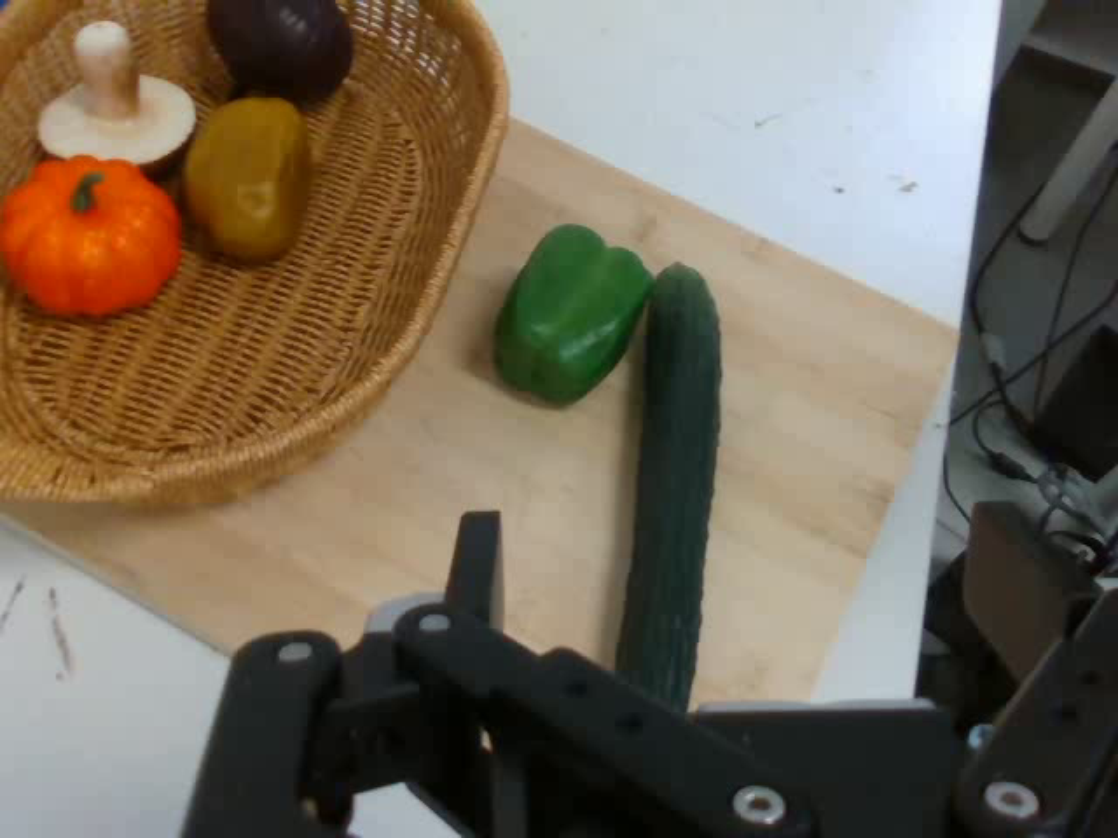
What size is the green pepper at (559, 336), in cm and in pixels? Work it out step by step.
Physical size ≈ 8.4 cm
Edges: (532, 392), (605, 245)
Size in pixels = sqrt((605 - 532)^2 + (392 - 245)^2) = 164 px
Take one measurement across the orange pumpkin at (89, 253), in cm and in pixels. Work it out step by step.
Physical size ≈ 8.0 cm
Edges: (89, 157), (89, 315)
Size in pixels = 315 - 157 = 158 px
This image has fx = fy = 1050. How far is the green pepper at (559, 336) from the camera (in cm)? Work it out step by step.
Distance from the camera = focal length * physical size / size in pixels = 1050 * 8.4 / 164 = 53.8 cm
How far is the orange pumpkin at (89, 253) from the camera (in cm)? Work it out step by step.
Distance from the camera = focal length * physical size / size in pixels = 1050 * 8.0 / 158 = 53.2 cm
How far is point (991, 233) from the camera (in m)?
1.871
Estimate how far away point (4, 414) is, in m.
0.505
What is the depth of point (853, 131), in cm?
69.1
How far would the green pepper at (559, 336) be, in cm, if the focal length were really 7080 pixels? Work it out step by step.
Distance from the camera = focal length * physical size / size in pixels = 7080 * 8.4 / 164 = 362.6 cm
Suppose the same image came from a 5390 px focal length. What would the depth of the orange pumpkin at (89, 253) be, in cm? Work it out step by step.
Distance from the camera = focal length * physical size / size in pixels = 5390 * 8.0 / 158 = 272.9 cm
